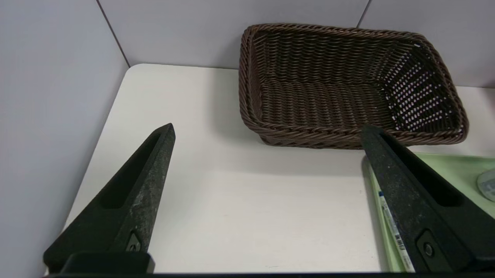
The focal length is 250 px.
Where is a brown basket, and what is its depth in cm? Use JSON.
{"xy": [332, 78], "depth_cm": 45.5}
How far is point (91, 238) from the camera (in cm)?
6.3
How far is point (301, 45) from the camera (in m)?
0.406
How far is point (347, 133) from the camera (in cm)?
30.4
